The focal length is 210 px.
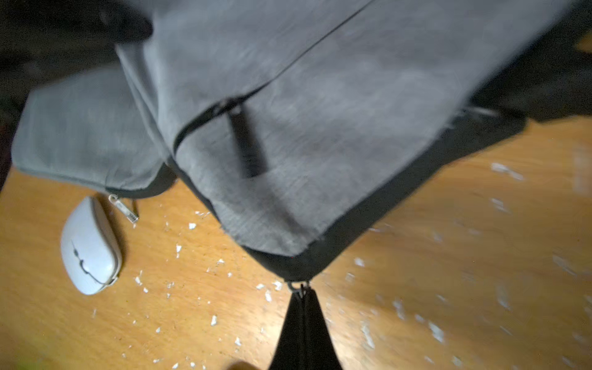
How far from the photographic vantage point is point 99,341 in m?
0.223

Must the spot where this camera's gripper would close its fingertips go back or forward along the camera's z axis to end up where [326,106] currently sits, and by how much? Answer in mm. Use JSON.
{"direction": "forward", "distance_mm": 28}

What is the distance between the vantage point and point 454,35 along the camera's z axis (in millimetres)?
123

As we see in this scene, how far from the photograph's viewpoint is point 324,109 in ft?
0.404

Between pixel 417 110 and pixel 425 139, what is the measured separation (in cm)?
1.7

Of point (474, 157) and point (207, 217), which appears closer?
point (474, 157)

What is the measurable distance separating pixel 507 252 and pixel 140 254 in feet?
1.065

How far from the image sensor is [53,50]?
0.110 metres

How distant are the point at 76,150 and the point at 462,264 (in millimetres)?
399

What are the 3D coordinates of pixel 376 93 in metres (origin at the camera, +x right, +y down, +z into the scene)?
(0.048, -0.051, 0.124)

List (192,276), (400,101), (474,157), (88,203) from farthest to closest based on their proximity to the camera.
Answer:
(88,203)
(192,276)
(474,157)
(400,101)

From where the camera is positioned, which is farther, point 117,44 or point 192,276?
point 192,276

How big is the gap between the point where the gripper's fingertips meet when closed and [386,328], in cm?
9.2

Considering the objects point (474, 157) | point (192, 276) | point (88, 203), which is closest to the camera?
point (474, 157)

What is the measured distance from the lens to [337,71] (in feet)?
0.412

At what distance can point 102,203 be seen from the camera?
10.23 inches

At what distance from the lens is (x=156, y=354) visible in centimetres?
19.8

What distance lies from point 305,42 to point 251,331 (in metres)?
0.208

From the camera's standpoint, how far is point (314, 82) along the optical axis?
0.125 m

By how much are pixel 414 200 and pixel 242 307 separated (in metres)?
0.163

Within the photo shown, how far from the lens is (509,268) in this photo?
0.435 ft

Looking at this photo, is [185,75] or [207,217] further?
[207,217]

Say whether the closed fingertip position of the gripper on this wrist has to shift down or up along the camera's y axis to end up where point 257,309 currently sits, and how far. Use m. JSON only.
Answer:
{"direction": "down", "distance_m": 0.048}

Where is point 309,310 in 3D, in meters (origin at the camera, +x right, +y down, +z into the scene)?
(0.005, 0.045, 0.080)

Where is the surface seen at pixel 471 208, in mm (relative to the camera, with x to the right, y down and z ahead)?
(123, 16, 145)

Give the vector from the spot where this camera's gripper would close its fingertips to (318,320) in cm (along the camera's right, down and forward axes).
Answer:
(0.7, -0.5, -2.1)
